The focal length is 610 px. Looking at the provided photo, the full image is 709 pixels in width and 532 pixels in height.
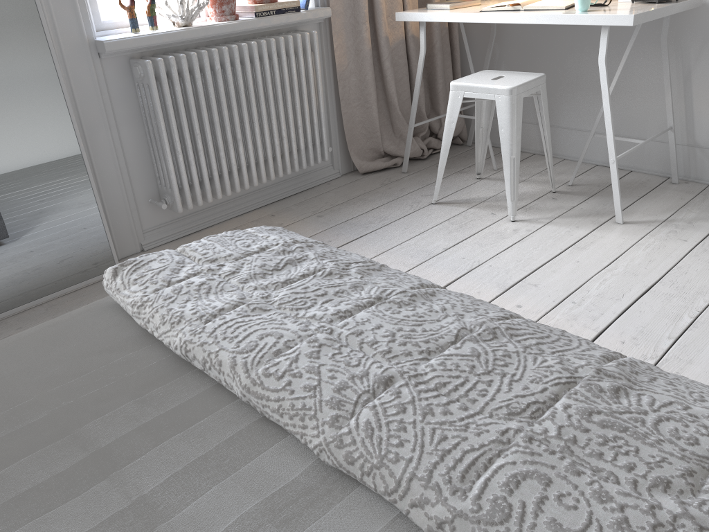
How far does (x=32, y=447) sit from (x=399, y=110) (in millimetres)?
2661

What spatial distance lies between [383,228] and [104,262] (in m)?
1.10

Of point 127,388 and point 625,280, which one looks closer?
point 127,388

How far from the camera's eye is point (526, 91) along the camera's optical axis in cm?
244

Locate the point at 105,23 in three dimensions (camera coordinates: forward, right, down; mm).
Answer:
(2300, -932, -898)

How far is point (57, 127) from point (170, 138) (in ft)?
1.39

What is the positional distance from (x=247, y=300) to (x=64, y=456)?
300mm

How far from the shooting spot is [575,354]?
2.33 feet

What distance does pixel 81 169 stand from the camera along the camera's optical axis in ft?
7.18

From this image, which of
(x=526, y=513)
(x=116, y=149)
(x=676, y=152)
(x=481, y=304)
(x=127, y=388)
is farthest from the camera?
(x=676, y=152)

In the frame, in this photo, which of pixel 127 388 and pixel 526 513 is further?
pixel 127 388

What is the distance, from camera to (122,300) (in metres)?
0.95

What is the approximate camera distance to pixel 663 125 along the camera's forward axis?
2.80 m

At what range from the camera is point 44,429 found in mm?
730

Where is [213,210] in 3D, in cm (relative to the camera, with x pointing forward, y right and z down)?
(274, -63, -24)

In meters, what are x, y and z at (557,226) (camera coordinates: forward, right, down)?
(2.45, 0.81, -0.15)

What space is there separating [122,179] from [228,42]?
28.3 inches

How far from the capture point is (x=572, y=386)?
0.65m

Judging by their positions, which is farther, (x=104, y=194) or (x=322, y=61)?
(x=322, y=61)

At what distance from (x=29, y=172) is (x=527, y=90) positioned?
186 centimetres

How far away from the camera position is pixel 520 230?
2.45 meters

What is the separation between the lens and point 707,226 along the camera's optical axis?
2.36 m

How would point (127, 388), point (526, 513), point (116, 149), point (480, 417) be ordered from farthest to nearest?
point (116, 149)
point (127, 388)
point (480, 417)
point (526, 513)
